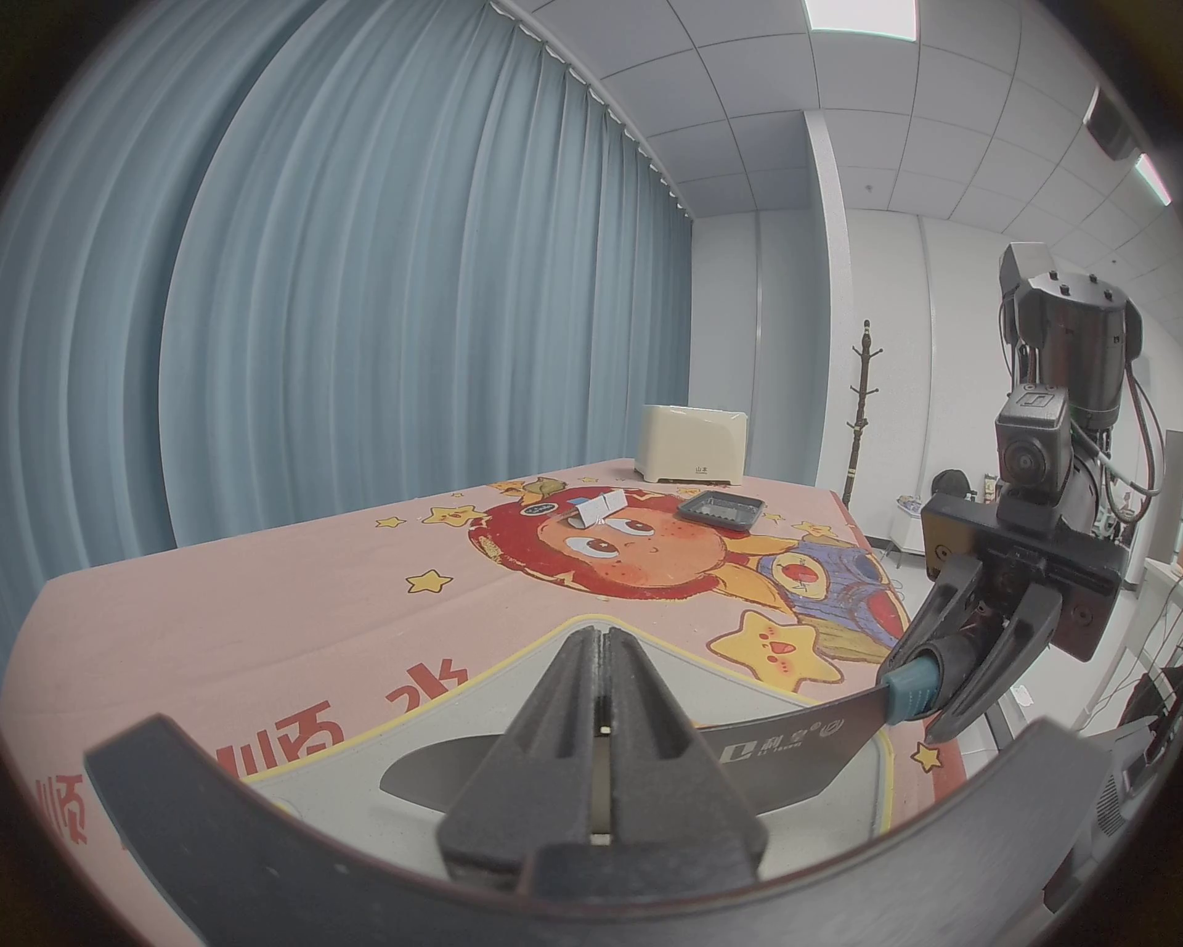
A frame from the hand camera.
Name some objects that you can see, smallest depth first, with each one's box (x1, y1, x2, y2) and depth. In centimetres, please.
1. black plastic tray: [678, 490, 765, 532], 46.1 cm
2. white toaster: [635, 405, 747, 484], 63.7 cm

